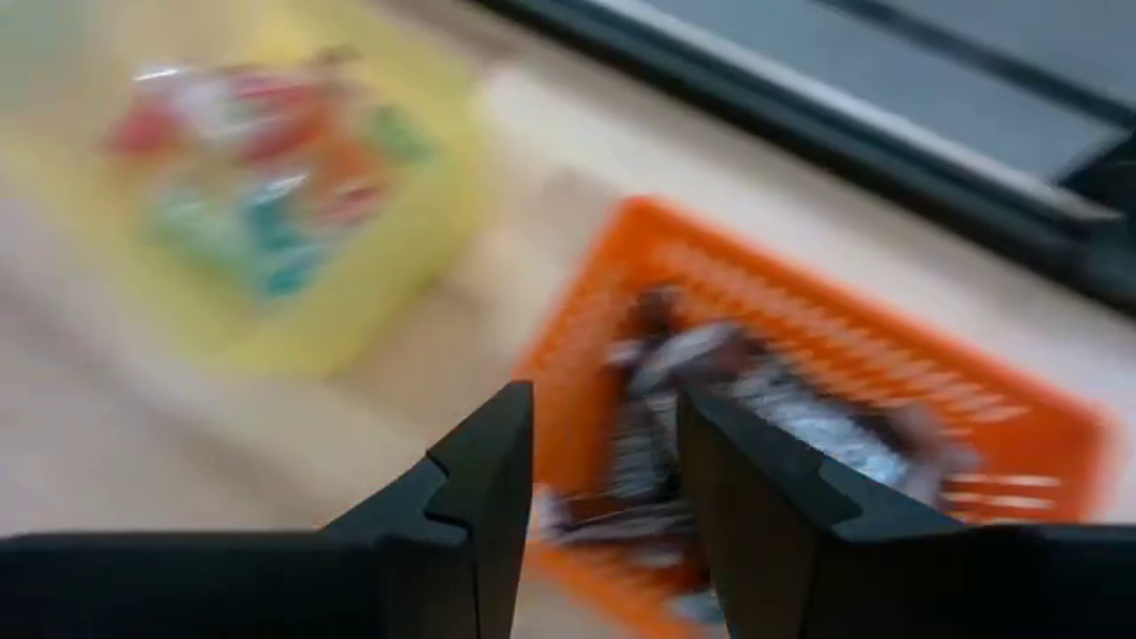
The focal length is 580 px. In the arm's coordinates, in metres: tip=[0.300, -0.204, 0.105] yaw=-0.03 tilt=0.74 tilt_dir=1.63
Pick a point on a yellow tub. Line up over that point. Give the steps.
Yellow tub: at (84, 43)
Where the gripper would land: (618, 475)
Error right in the image ≈ -0.266 m
Error up in the image ≈ 0.217 m
Image right, in the arm's axes = (cos(yaw), sin(yaw)) = (cos(-0.03), sin(-0.03)) = (1.000, -0.030)
Image up, in the arm's axes = (-sin(yaw), cos(yaw)) = (0.030, 1.000)
Move = error right · image right + error up · image up = -0.266 · (1.000, -0.030) + 0.217 · (0.030, 1.000) = (-0.259, 0.225) m
New position = tip + move = (0.300, -0.204) + (-0.259, 0.225) = (0.041, 0.021) m
Length of the move = √((-0.259)² + 0.225²) = 0.343 m
Already lined up (within 0.02 m)? 0.343 ≥ 0.02, so no
